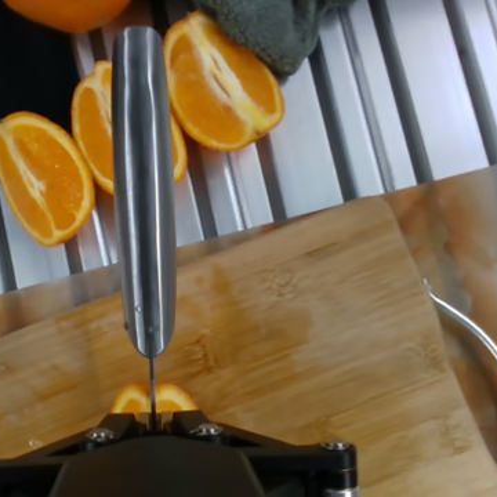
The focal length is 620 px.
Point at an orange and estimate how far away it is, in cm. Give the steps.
Pixel: (227, 97)
Endpoints: (165, 39), (262, 135)
Apparent span = sqrt((262 - 165)^2 + (135 - 39)^2) = 136 px
Real span: about 7.4 cm
Distance = focal length * real span / apparent span = 620 * 7.4 / 136 = 33.7 cm
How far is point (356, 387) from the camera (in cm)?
32.3
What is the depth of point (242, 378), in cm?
32.8
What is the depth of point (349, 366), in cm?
32.4
